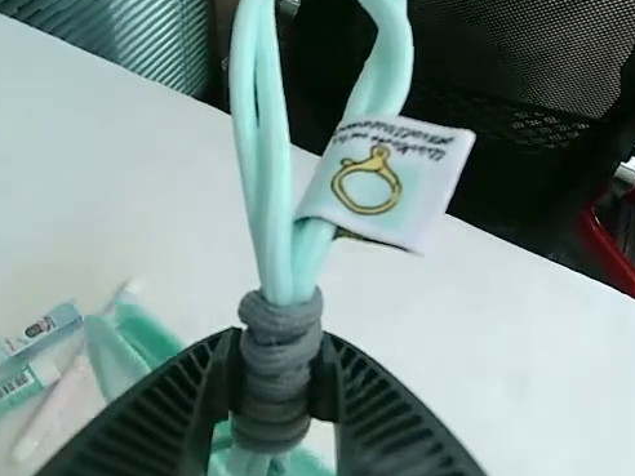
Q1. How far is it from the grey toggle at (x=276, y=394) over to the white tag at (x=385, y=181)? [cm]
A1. 5.0

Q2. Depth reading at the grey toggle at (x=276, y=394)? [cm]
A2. 12.1

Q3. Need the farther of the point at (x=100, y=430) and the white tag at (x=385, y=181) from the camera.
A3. white tag at (x=385, y=181)

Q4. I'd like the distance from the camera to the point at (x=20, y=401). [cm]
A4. 36.9

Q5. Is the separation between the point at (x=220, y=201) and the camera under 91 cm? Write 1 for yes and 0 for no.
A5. 1

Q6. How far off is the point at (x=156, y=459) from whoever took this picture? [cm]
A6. 8.9

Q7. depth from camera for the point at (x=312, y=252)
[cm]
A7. 12.1

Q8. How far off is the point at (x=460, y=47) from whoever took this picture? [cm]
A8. 70.9

